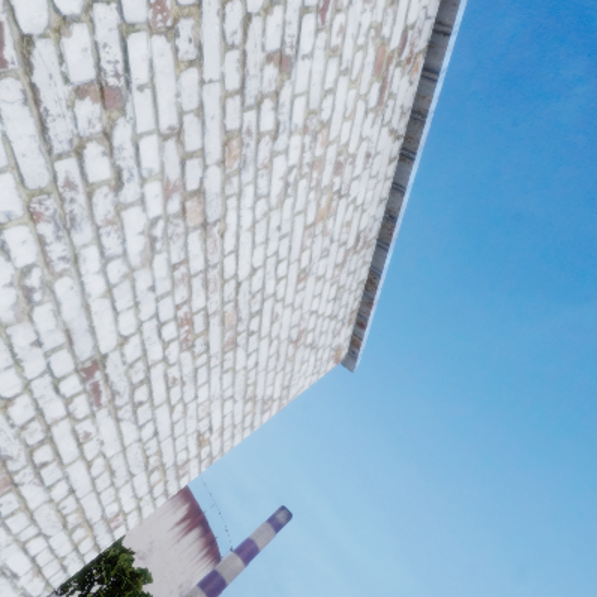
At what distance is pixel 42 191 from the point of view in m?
3.89

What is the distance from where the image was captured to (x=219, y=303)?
6.44 metres

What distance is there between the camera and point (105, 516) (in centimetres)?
706

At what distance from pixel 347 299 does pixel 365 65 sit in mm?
4505

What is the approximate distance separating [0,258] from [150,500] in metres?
5.37

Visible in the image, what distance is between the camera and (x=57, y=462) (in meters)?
5.66

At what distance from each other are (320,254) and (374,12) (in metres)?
3.36

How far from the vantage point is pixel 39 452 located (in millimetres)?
5347

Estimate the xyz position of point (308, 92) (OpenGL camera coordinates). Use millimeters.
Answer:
(110, 2356, -5612)

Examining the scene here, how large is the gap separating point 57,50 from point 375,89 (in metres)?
4.27

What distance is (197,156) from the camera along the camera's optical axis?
4878 millimetres

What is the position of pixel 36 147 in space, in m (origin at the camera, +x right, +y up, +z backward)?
(-1.98, 1.13, -3.69)

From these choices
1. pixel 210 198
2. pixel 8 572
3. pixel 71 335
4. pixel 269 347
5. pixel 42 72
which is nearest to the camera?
pixel 42 72

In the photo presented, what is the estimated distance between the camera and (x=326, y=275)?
8.33m

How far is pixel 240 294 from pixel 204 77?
297 centimetres

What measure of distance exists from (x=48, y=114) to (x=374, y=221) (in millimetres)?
5935

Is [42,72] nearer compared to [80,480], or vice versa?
[42,72]

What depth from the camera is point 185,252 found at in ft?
17.9

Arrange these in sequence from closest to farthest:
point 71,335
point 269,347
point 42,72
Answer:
point 42,72 < point 71,335 < point 269,347

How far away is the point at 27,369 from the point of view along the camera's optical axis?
4654 mm

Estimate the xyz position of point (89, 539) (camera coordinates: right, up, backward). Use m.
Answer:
(-3.13, -3.61, -7.04)

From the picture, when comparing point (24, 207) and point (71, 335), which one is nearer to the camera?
point (24, 207)

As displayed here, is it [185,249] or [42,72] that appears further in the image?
[185,249]
